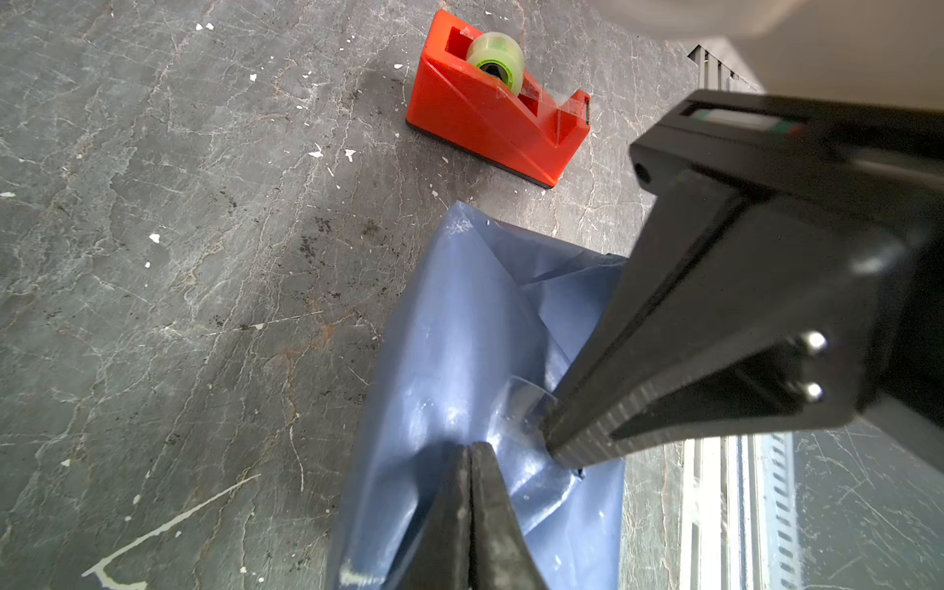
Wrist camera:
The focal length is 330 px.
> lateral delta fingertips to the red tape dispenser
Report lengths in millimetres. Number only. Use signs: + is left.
-8
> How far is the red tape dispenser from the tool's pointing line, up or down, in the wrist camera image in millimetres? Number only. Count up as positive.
88
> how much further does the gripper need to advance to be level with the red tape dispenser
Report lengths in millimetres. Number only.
230
